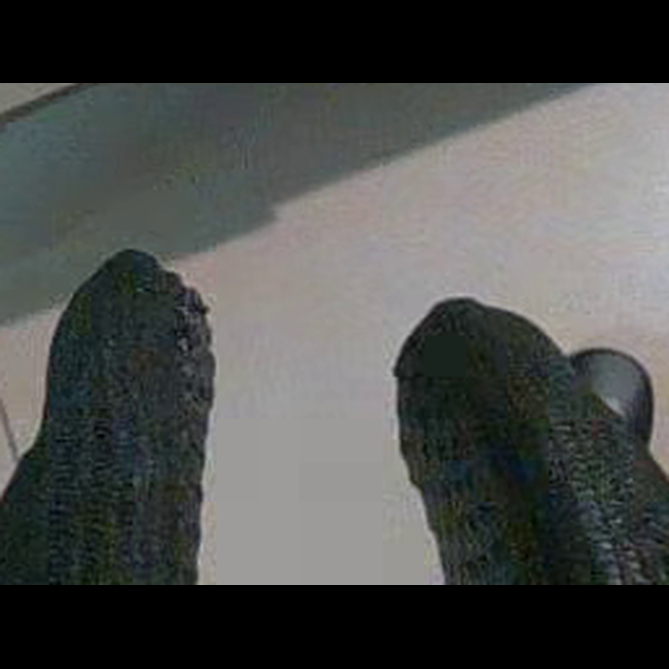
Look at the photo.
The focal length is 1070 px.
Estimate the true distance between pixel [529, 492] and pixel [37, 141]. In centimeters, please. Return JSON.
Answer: {"result_cm": 64.3}
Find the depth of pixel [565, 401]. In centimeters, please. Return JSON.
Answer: {"result_cm": 8.0}
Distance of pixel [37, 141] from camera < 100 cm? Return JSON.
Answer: {"result": true}
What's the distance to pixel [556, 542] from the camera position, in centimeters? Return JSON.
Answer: {"result_cm": 7.2}
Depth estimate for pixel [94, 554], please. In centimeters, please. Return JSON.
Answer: {"result_cm": 6.4}
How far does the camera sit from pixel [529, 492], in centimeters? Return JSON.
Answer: {"result_cm": 7.6}
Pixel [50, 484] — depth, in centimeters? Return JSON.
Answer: {"result_cm": 6.9}
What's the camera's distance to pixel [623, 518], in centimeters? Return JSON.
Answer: {"result_cm": 7.2}
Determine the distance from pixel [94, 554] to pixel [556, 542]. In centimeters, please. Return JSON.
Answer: {"result_cm": 3.1}
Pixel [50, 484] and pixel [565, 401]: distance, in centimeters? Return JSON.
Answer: {"result_cm": 3.8}
